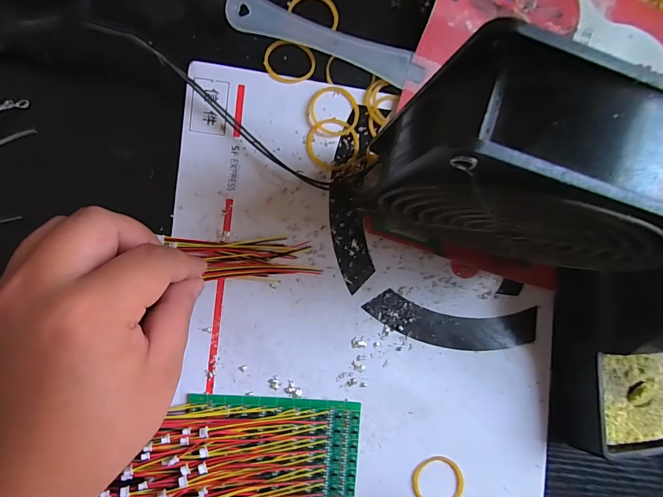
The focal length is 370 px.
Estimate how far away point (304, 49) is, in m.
0.221
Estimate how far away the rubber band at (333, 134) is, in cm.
22.3
